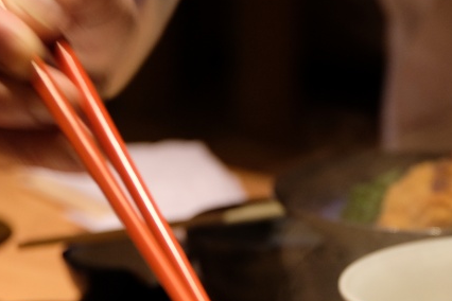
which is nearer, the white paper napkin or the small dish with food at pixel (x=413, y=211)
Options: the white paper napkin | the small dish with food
the small dish with food
